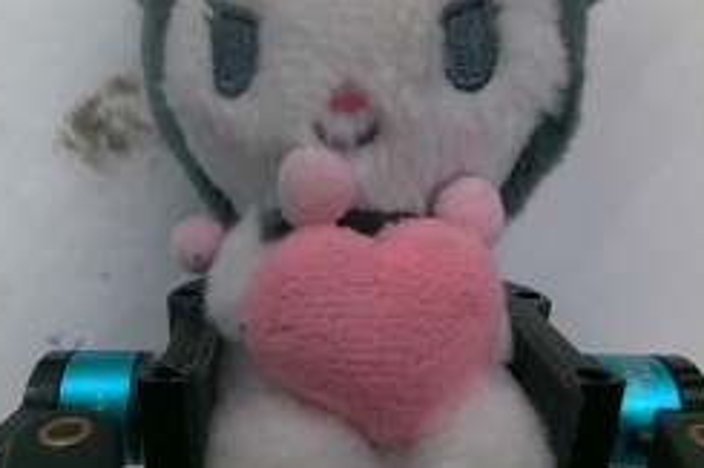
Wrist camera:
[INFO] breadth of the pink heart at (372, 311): 3.0 centimetres.
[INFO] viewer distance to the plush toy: 7.9 centimetres.
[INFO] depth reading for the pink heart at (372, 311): 7.3 centimetres.
